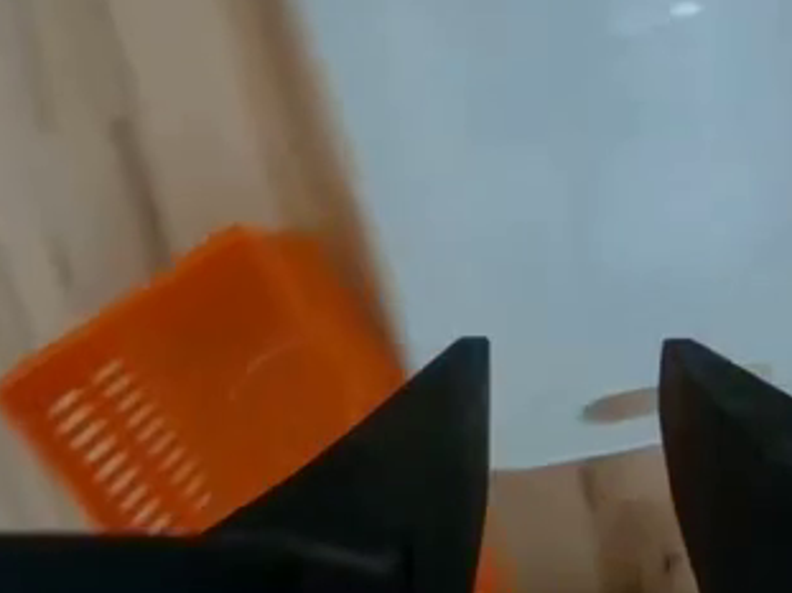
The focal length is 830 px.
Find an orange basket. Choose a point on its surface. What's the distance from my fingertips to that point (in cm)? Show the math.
Where the fingertips would meet: pixel (589, 383), depth ≈ 11.0 cm
Orange basket: pixel (192, 395), depth ≈ 31.2 cm
Forward = object depth − fingertip depth = 31.2 − 11.0 = 20.2 cm
Right of the fingertips ≈ -13.2 cm
Down from the fingertips ≈ 4.0 cm
Straight-line distance = √(forward² + right² + down²) = √(20.2² + (-13.2)² + 4.0²) = 24.5 cm
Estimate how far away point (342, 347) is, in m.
0.286
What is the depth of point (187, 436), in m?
0.317
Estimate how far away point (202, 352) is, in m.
0.307
